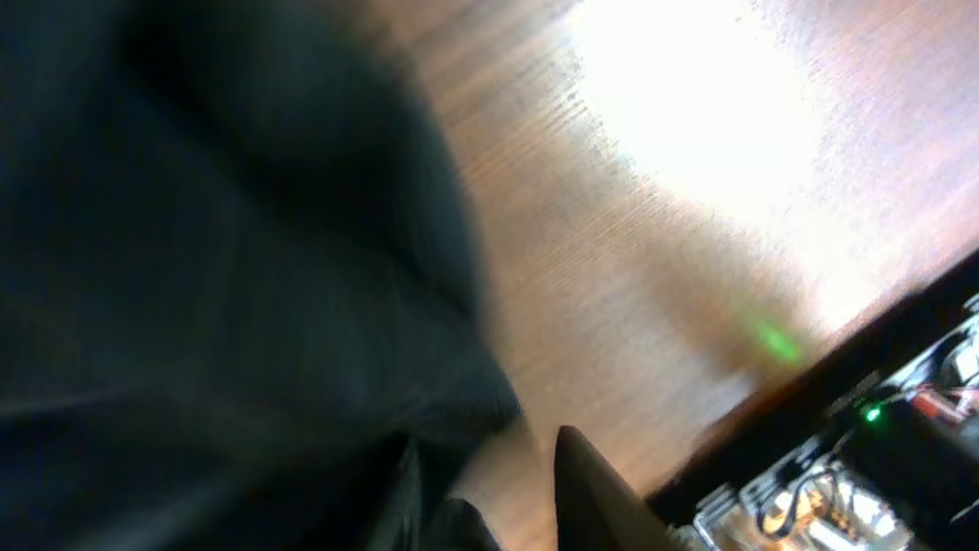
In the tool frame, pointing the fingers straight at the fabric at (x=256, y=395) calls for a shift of 75 millimetres left and 33 millimetres down.
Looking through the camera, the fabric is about 160 millimetres away.
